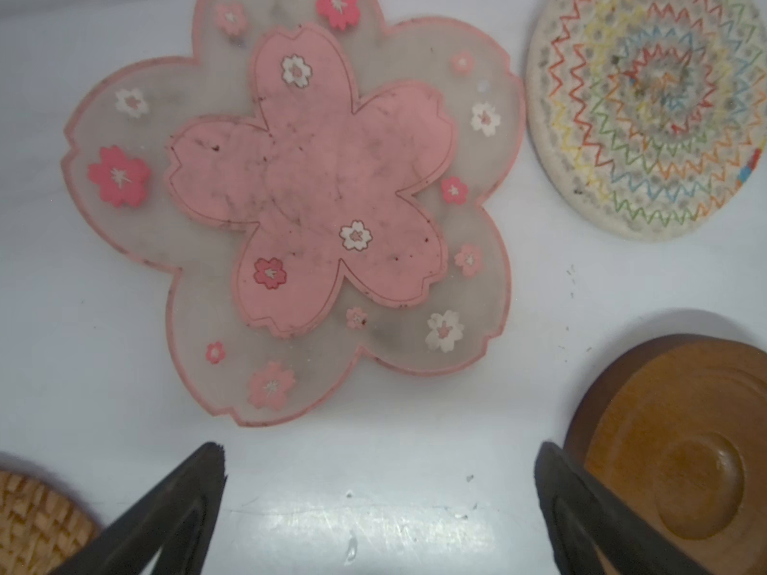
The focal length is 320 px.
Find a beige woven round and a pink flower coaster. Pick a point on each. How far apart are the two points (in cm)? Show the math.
Beige woven round: at (2, 525), depth ≈ 9.9 cm
Pink flower coaster: at (290, 166), depth ≈ 11.1 cm
Difference across the image ≈ 13.7 cm
Depth difference = 11.1 - 9.9 = 1.2 cm
Straight-line distance = sqrt(difference across the image^2 + depth difference^2) = sqrt(13.7^2 + 1.2^2) = 13.8 cm
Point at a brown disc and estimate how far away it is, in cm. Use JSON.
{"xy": [696, 428], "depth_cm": 12.3}
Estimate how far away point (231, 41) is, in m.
0.108
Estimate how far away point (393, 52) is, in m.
0.115
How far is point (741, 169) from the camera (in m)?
0.129
